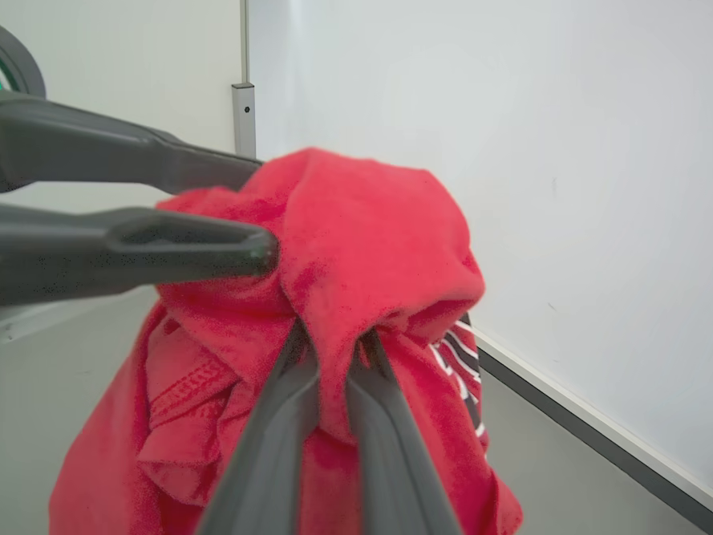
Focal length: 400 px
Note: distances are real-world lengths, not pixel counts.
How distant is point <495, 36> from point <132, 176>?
47.8 cm.
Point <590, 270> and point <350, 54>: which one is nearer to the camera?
Point <590, 270>.
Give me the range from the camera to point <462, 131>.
51.6 cm.
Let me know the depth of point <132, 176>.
10.3 cm.
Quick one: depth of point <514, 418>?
53.0 cm.
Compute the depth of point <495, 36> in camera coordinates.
45.7 cm.
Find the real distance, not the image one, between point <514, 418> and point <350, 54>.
58.2 cm.
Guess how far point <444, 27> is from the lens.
49.5 cm.
